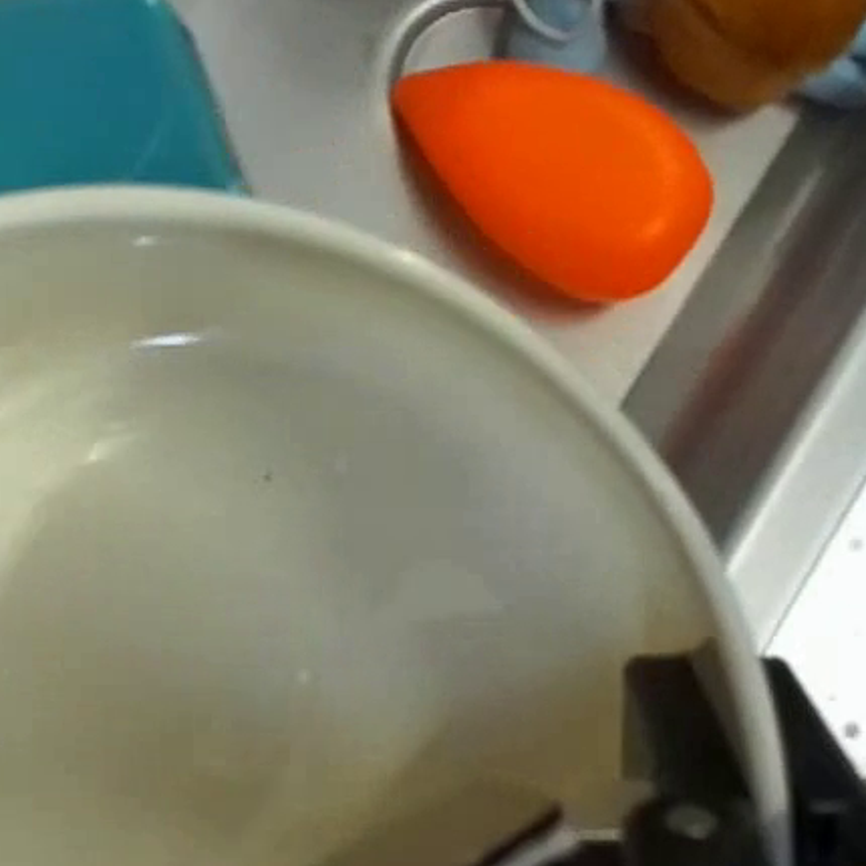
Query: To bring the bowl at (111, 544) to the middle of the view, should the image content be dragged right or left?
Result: Right.
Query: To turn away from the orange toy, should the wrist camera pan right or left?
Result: Left.
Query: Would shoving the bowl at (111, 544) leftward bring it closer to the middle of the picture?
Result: No.
